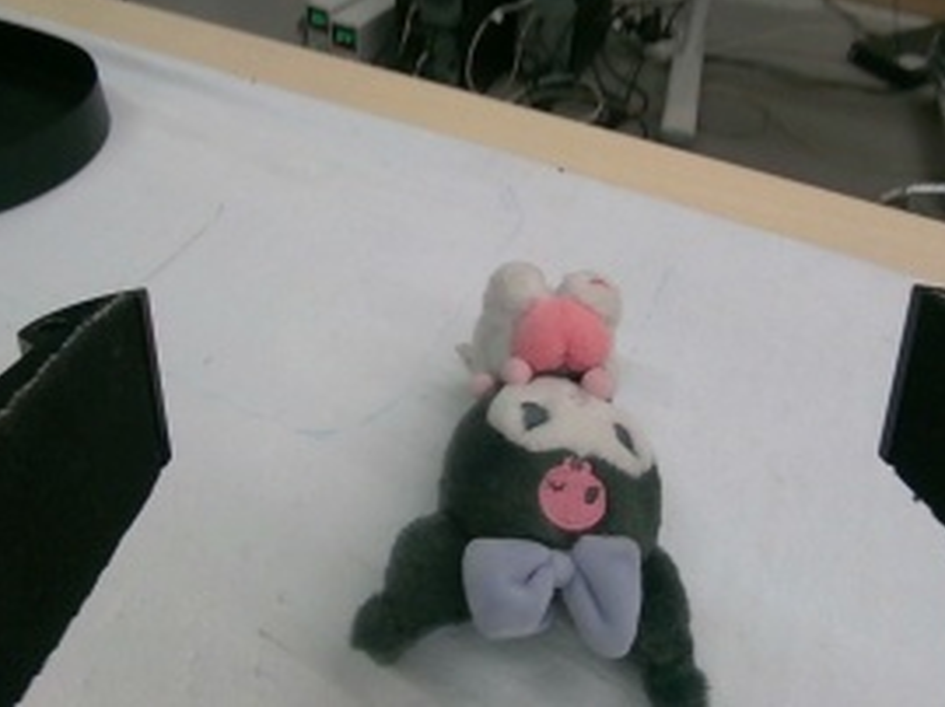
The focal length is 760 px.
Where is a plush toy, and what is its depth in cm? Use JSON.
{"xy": [547, 330], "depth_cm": 23.3}
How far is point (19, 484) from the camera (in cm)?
6.3
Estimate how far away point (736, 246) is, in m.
0.35
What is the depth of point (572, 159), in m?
0.44
